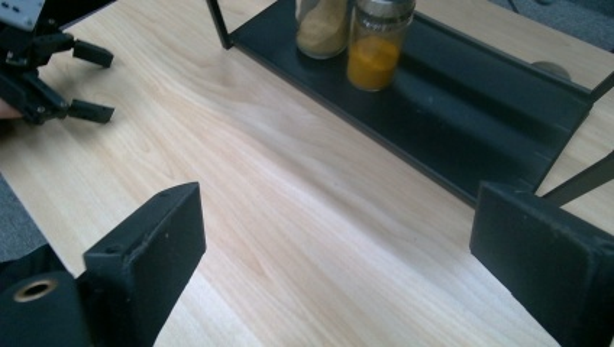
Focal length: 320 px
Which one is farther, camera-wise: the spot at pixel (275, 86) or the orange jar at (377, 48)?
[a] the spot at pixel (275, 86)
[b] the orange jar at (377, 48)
[a] the spot at pixel (275, 86)
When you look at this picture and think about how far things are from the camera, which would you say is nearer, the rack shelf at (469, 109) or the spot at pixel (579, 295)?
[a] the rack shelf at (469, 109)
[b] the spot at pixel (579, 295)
[b] the spot at pixel (579, 295)
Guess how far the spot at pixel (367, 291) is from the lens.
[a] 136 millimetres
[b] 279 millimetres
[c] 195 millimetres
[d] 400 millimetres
[b] 279 millimetres
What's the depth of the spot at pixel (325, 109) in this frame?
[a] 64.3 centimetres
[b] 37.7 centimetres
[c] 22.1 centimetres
[b] 37.7 centimetres
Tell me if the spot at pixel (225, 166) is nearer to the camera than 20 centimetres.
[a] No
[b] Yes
[a] No
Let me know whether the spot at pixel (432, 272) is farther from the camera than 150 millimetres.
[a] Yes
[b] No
[a] Yes
